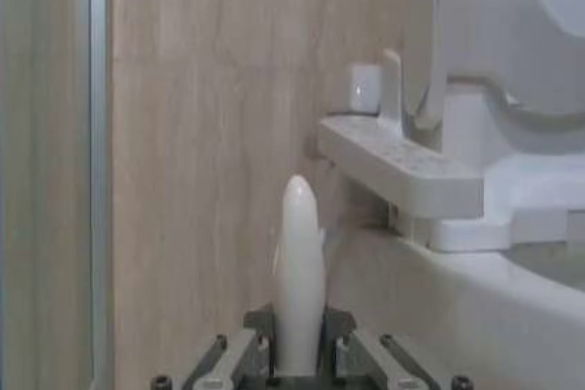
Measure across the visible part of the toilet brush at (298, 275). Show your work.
True size ≈ 2.1 cm
Edges: (274, 275), (325, 275)
Size in the image = 325 - 274 = 51 px
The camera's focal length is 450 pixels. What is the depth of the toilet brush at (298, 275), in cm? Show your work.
Depth = focal length × true size / size in the image = 450 × 2.1 / 51 = 18.5 cm
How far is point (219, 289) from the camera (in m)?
0.816
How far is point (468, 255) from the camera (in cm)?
44.6
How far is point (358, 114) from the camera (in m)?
0.684
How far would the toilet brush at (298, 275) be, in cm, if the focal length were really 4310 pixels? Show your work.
Depth = focal length × true size / size in the image = 4310 × 2.1 / 51 = 177.5 cm
